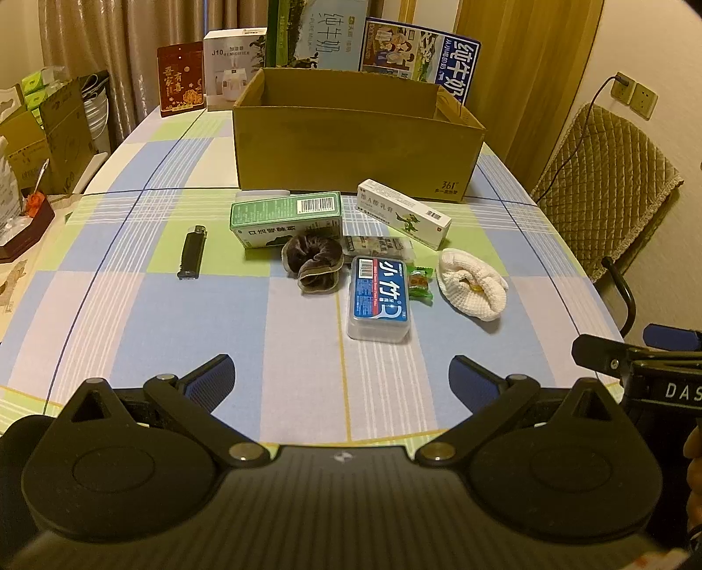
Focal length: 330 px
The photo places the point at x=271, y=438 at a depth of 9.0 inches.
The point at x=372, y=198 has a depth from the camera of 16.0 inches.
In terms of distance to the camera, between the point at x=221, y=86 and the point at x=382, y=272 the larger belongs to the point at x=221, y=86.
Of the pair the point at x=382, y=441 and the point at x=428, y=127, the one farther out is the point at x=428, y=127.
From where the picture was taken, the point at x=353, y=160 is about 16.1 inches away.
